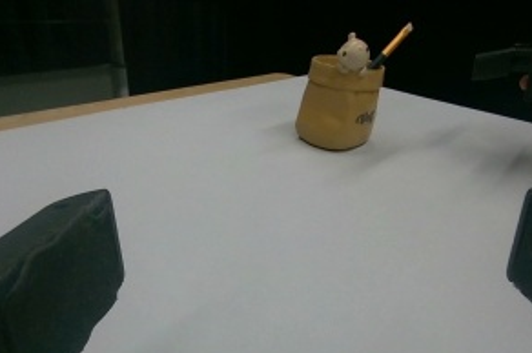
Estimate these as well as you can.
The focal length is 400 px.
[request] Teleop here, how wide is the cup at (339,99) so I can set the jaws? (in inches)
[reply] Measured across, the cup at (339,99) comes to 2.9 in.
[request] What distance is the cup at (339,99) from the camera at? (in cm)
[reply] The cup at (339,99) sits 36.4 cm from the camera.
